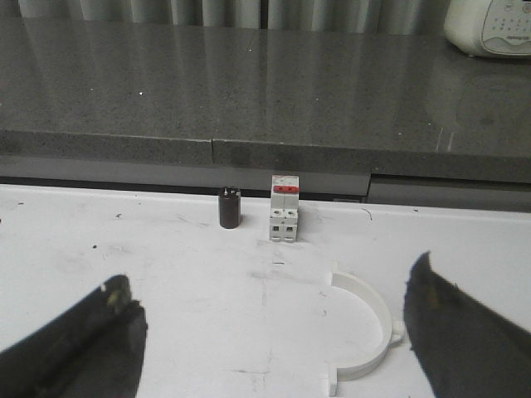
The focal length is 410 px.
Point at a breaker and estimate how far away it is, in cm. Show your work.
Location: (283, 215)
Endpoints: (282, 239), (285, 176)
Size in the image = √((285 - 282)² + (239 - 176)²) = 63 px
True size ≈ 8.3 cm
Depth = focal length · true size / size in the image = 410 · 8.3 / 63 = 54.0 cm
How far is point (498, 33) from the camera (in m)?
0.83
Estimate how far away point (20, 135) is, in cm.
57.5
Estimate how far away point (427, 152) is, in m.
0.55
